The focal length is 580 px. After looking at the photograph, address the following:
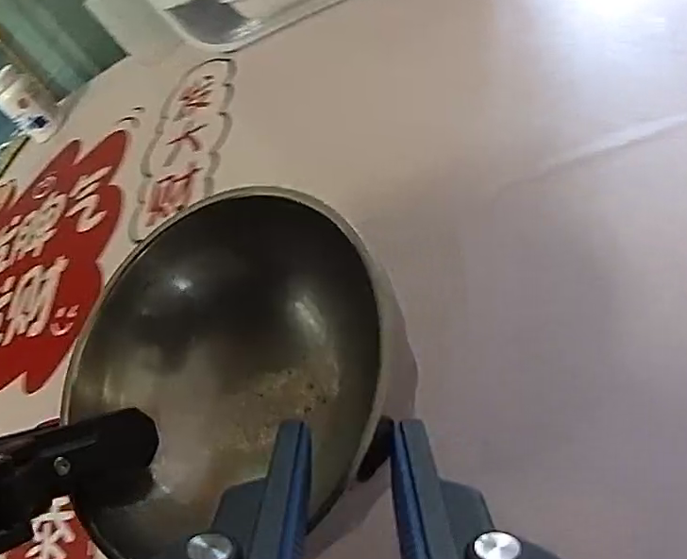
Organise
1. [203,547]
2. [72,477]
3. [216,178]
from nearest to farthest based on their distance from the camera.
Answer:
[203,547]
[72,477]
[216,178]

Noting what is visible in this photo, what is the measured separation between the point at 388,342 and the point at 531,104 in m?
0.223

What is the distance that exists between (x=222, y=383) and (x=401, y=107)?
0.227 meters

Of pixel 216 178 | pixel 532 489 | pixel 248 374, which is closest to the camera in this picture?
pixel 248 374

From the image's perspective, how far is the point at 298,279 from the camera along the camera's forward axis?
6.56 inches

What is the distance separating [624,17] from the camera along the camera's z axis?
0.293 metres

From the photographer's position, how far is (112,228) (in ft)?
1.386

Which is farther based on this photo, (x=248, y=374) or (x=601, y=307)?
(x=601, y=307)

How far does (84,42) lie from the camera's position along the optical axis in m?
0.650

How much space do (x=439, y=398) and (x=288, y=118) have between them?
23.5 cm

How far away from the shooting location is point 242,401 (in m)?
0.165

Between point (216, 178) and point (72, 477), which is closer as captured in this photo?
point (72, 477)

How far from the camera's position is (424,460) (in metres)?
0.102

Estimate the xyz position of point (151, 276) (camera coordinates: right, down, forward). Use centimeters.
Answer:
(-6.0, -0.1, 17.3)

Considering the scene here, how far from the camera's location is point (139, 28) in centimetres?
53.8

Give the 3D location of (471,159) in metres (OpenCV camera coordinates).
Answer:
(0.066, -0.062, 0.289)

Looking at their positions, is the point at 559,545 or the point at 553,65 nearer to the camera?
the point at 559,545

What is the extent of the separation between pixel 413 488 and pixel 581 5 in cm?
33.5

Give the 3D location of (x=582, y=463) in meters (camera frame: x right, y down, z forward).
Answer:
(0.086, 0.066, 0.188)

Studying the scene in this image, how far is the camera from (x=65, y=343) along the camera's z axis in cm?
37.6

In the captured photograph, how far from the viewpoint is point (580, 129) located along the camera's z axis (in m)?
0.266

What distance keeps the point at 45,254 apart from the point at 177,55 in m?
0.247

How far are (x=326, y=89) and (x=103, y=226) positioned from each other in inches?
8.12
